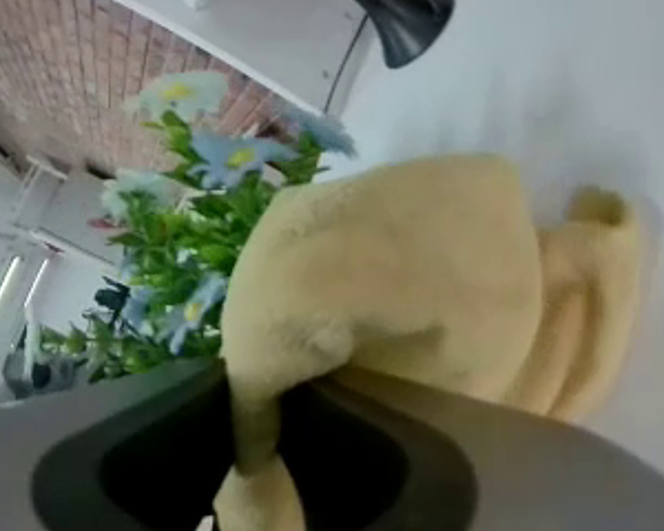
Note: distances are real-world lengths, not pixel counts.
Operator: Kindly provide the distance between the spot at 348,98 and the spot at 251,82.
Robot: Estimated: 21.1 in.
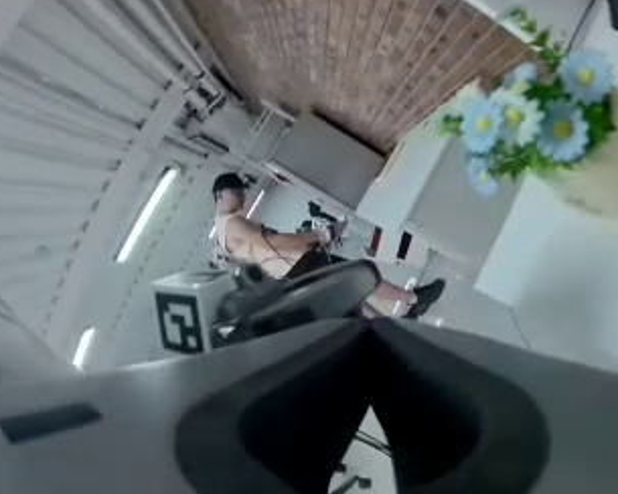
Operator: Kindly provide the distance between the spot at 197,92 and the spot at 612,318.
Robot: Estimated: 125.3 in.
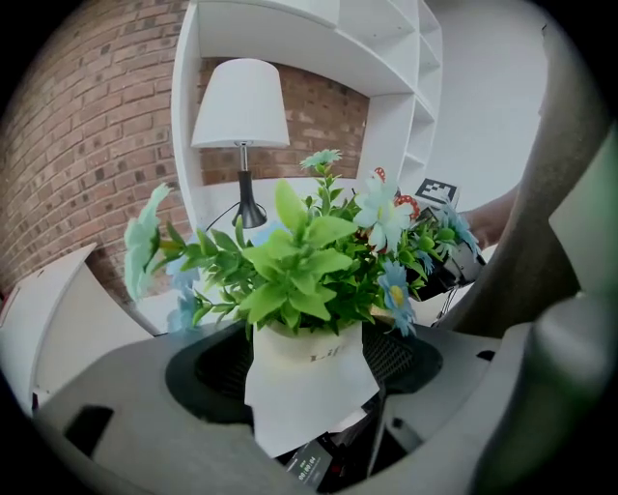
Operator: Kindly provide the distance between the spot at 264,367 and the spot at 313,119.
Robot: Estimated: 31.5 in.
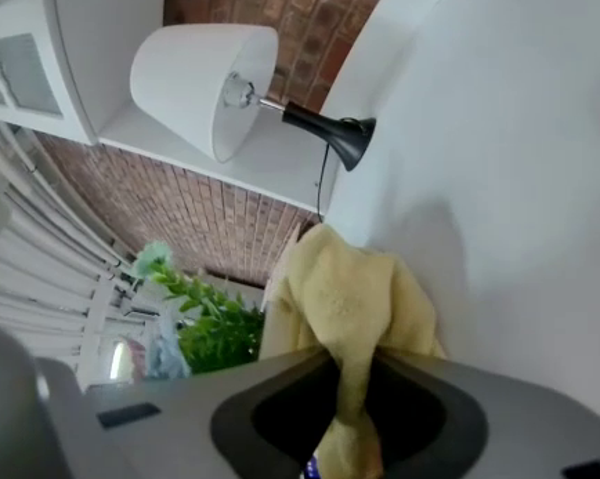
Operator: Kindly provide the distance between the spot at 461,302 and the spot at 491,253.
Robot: Estimated: 1.2 in.
